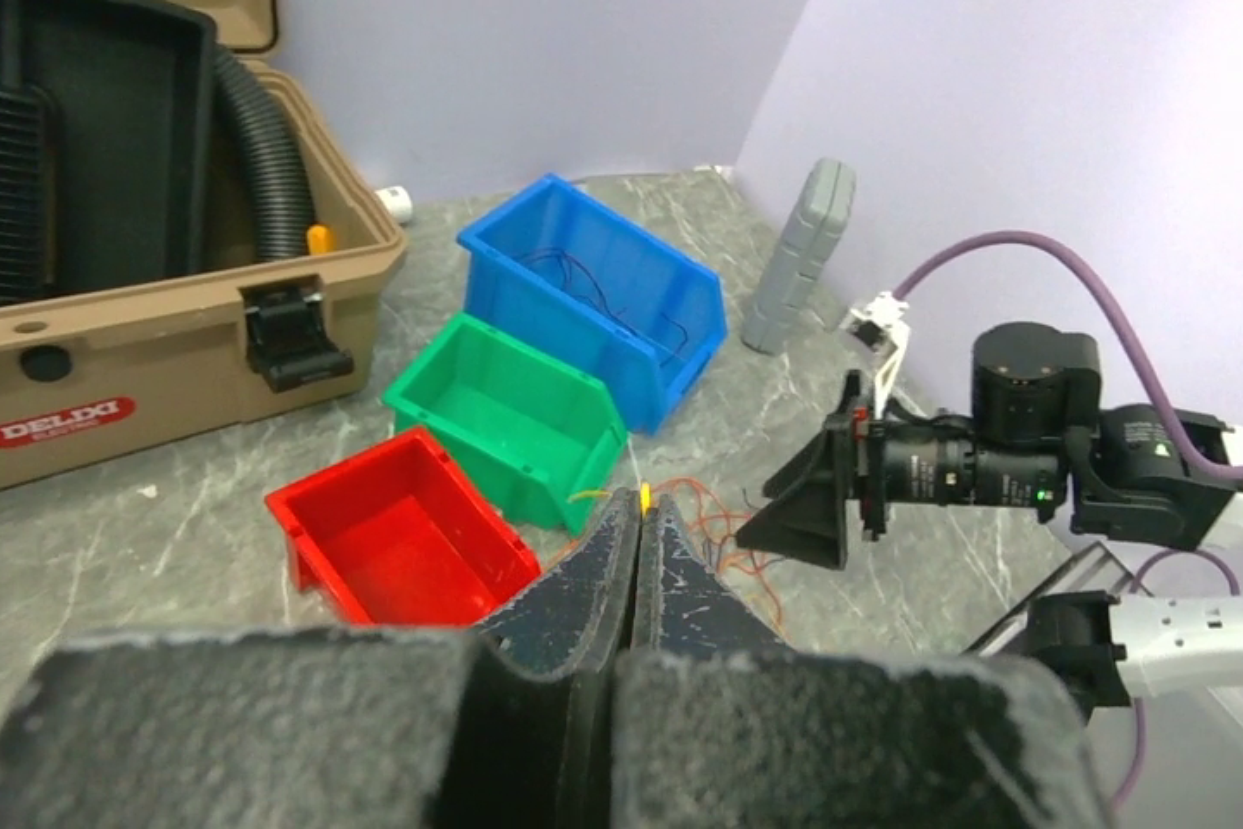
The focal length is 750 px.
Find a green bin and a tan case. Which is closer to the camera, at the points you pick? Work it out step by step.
Green bin: pixel (517, 410), depth ≈ 69.1 cm
Tan case: pixel (161, 384), depth ≈ 50.3 cm
Depths: 50.3 < 69.1
Closer: tan case
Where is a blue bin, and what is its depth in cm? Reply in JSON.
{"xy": [634, 297], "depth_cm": 79.2}
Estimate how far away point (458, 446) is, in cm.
57.2
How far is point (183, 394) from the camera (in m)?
0.52
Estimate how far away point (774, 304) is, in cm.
81.0
